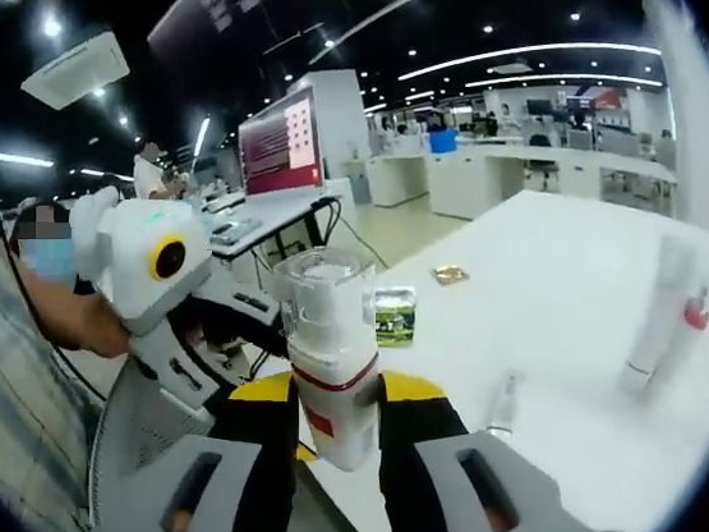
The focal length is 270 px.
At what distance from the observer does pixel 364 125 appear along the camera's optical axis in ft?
14.593

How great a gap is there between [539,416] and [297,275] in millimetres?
300

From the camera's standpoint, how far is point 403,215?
329.7cm

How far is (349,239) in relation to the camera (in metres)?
2.209

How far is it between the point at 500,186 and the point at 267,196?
2.633 metres

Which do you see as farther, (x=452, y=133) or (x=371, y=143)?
(x=371, y=143)

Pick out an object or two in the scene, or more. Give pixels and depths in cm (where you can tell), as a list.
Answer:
- green packet (395, 317): 43.2 cm
- small clear bottle (503, 402)
- small brown packet (447, 274): 51.8 cm
- tall white tube (664, 306)
- white pump bottle (328, 363): 8.6 cm

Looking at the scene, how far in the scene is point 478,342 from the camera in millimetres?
341

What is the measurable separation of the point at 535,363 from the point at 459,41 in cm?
522.2

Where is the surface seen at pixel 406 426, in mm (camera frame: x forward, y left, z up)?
(69, -16, -47)

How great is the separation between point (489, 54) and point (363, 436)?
561.7cm

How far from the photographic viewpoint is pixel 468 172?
2435 millimetres

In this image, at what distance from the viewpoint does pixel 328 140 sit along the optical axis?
427.5cm

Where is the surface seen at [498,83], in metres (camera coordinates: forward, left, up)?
(4.355, -3.308, 3.975)

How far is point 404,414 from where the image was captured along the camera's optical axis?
7.5 centimetres

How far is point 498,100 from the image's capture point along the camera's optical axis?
446.2 cm

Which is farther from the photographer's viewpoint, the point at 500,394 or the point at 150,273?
the point at 500,394
